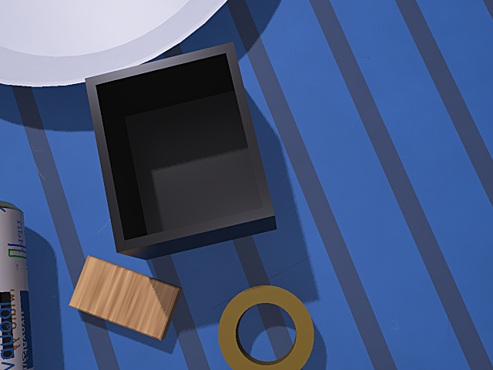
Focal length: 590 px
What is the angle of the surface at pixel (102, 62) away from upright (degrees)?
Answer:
Roughly 49 degrees
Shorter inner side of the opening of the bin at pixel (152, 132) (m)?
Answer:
Roughly 0.068 m
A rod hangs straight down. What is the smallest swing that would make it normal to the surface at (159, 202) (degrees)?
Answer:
Roughly 0 degrees
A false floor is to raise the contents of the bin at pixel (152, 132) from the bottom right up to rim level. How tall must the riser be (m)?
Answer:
Roughly 0.055 m
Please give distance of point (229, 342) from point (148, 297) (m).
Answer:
Roughly 0.051 m
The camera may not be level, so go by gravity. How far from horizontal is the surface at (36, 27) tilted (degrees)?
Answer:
Roughly 0 degrees
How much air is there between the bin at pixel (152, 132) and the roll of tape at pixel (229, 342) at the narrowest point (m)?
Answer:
Roughly 0.029 m
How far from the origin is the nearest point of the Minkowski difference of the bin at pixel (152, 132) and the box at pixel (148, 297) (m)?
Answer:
Roughly 0.008 m
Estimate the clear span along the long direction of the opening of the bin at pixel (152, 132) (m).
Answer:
Roughly 0.081 m
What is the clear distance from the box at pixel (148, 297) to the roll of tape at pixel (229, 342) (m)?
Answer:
Roughly 0.028 m
